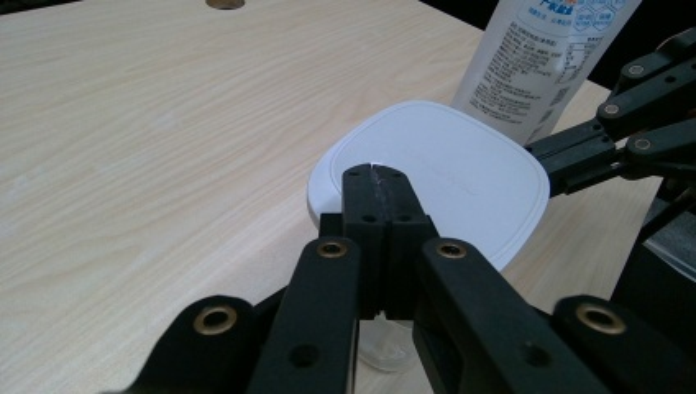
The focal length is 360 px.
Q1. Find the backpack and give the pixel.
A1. Not found.

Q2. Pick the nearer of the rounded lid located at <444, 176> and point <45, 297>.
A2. The rounded lid located at <444, 176>.

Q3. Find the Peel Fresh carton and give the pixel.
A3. No Peel Fresh carton in view.

